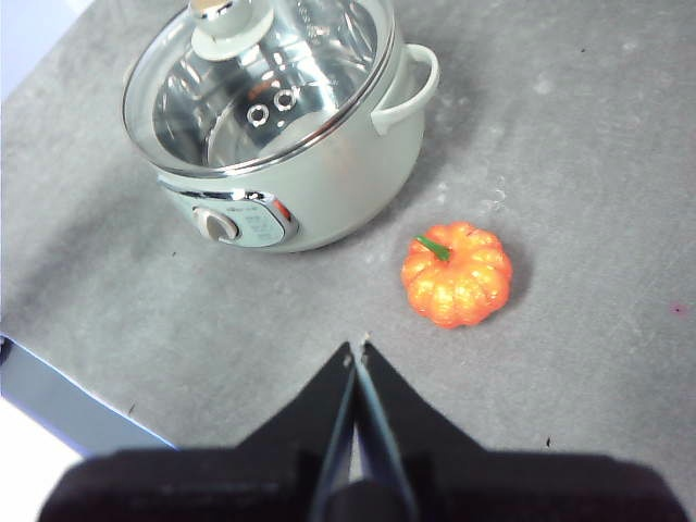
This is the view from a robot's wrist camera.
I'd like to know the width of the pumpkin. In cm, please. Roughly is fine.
From the image, the width of the pumpkin is estimated at 8 cm.
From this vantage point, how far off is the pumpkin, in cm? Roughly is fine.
As far as I can tell, the pumpkin is 36 cm from the camera.
